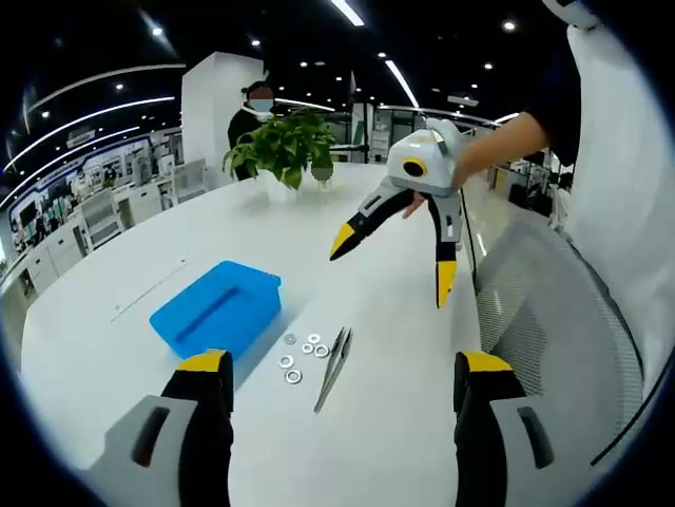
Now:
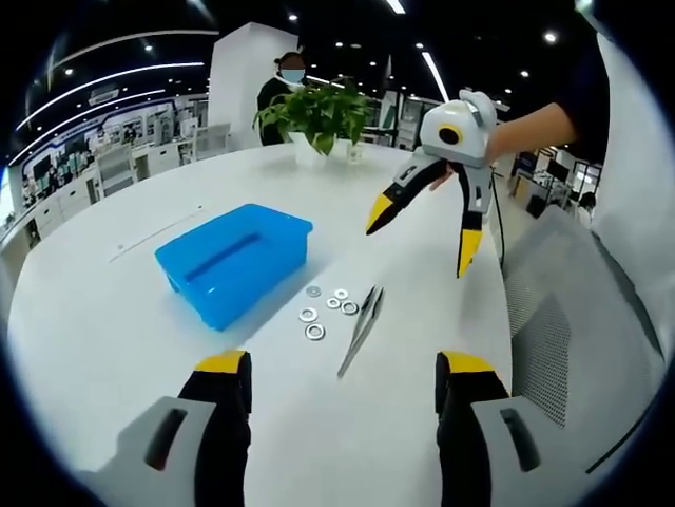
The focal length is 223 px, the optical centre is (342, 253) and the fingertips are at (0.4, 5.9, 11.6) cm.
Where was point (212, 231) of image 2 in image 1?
[196, 292]
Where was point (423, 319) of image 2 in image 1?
[392, 353]
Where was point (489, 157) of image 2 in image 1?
[457, 183]
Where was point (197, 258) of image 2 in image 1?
[185, 319]
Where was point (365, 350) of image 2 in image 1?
[337, 387]
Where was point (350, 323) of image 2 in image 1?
[323, 366]
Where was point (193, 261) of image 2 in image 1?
[182, 323]
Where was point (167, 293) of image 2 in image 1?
[161, 354]
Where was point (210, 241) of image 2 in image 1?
[195, 301]
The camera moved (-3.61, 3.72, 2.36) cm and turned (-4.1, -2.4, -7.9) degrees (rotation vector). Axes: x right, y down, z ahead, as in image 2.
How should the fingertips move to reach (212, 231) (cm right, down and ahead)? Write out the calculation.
Same point in image 1: (196, 292)
Lens distortion: too large to triangulate
Estimated depth ≈ 25.9 cm
Right of the camera ≈ -17.2 cm
Down from the camera ≈ -2.9 cm
From the fingertips = (right, down, depth) − fingertips = (-17.2, -2.9, 25.9) − (0.4, 5.9, 11.6) = (-17.6, -8.8, 14.3) cm
Is that point where the fingertips would close? no
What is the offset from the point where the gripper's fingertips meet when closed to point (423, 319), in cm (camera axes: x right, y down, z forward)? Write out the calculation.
Same point in image 1: (392, 353)
Lens distortion: too large to triangulate
Estimated depth ≈ 22.6 cm
Right of the camera ≈ 8.9 cm
Down from the camera ≈ 7.2 cm
From the fingertips = (right, down, depth) − fingertips = (8.9, 7.2, 22.6) − (0.4, 5.9, 11.6) = (8.5, 1.3, 11.0) cm
Is that point where the fingertips would close? no
